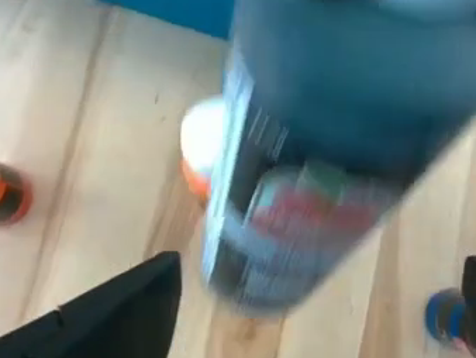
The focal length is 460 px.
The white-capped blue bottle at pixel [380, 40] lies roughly 6.4 cm from the fingertips.
